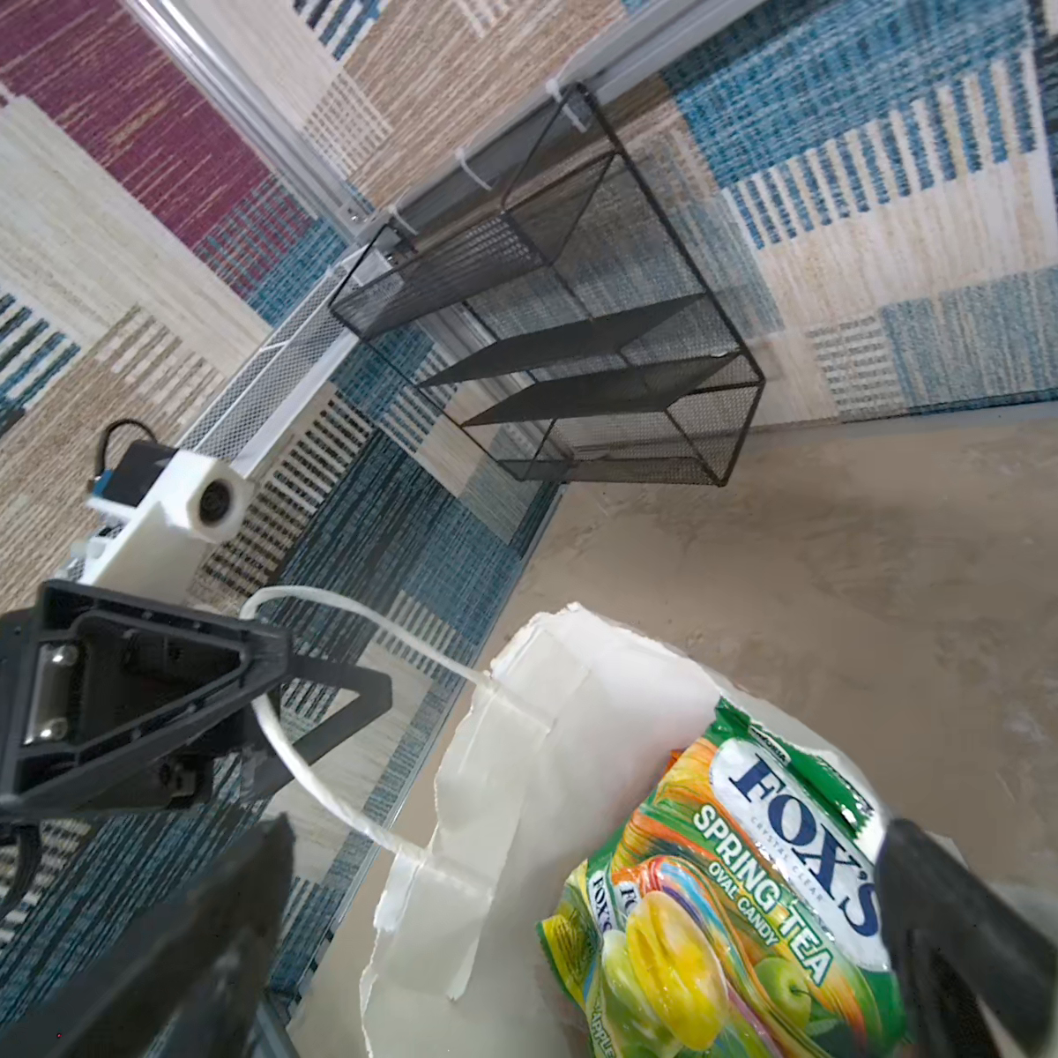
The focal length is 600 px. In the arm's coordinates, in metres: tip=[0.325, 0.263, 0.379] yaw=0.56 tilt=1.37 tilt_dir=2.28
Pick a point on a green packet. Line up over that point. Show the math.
Green packet: at (712, 931)
Going straight down, the gripper lands: below the image
Gap right in the image ≈ -0.057 m
Gap up in the image ≈ 0.042 m
Image right, in the arm's axes = (cos(yaw), sin(yaw)) = (cos(0.56), sin(0.56)) = (0.847, 0.531)
Image up, in the arm's axes = (-sin(yaw), cos(yaw)) = (-0.531, 0.847)
Move = gap right × image right + gap up × image up = -0.057 × (0.847, 0.531) + 0.042 × (-0.531, 0.847) = (-0.071, 0.005) m
New position = tip + move = (0.325, 0.263) + (-0.071, 0.005) = (0.254, 0.268) m
Length of the move = √((-0.071)² + 0.005²) = 0.071 m
Lined up to begin with (within 0.02 m)? 0.071 ≥ 0.02, so no
